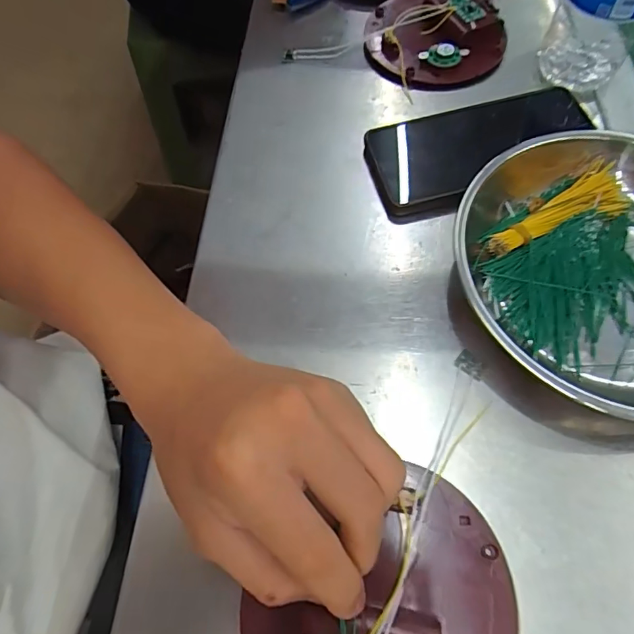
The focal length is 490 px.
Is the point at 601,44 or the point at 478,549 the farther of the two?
the point at 601,44

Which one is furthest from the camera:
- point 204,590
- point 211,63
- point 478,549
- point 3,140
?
point 211,63

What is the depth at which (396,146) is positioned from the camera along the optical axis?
1.137 ft

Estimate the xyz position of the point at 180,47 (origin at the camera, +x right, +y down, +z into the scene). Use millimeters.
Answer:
(-255, -506, 893)

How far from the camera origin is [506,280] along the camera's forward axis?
0.955ft

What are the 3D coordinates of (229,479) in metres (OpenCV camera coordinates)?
(-0.031, 0.058, 0.182)

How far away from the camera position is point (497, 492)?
9.86 inches

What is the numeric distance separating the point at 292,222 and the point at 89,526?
238mm

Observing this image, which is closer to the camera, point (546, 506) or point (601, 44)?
point (546, 506)

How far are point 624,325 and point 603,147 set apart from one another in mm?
116

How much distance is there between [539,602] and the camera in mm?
226

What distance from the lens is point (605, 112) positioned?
36.7cm

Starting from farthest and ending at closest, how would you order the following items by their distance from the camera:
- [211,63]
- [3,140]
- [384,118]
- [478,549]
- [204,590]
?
[211,63] → [204,590] → [384,118] → [3,140] → [478,549]

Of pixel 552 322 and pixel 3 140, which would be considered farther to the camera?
pixel 3 140

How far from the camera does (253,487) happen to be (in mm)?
180

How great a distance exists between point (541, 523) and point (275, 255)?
220 mm

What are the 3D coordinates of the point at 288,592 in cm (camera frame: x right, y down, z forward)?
(-1.1, 10.8, 20.2)

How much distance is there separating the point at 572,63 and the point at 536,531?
0.35 meters

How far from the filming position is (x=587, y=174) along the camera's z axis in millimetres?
305

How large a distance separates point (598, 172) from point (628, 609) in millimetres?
246

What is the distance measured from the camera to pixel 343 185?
0.34 m

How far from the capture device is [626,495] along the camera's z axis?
24.0 centimetres

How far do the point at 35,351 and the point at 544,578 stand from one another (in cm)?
37.4
